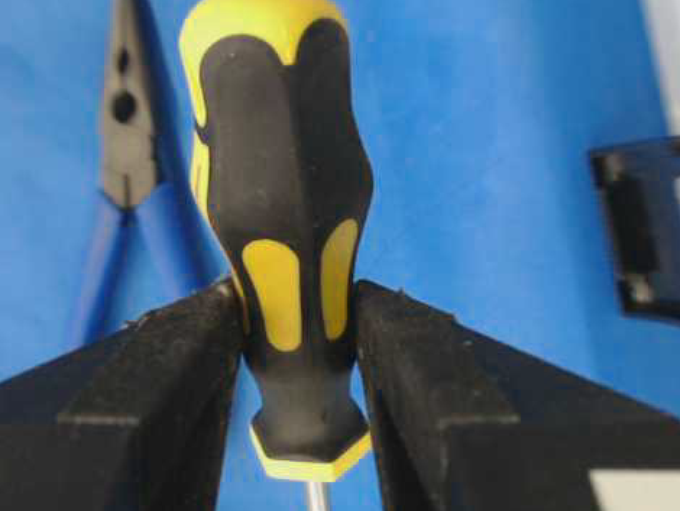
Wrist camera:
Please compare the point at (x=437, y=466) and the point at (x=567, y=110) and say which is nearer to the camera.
the point at (x=437, y=466)
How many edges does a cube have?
Twelve edges
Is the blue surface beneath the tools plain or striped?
Plain
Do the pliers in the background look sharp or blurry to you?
Blurry
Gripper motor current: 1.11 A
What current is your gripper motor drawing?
My gripper motor is drawing 1.11 A.
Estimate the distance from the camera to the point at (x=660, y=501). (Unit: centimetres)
7.8cm
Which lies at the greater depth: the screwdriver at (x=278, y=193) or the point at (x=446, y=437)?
the screwdriver at (x=278, y=193)
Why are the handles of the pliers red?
They aren't red; they're blue.
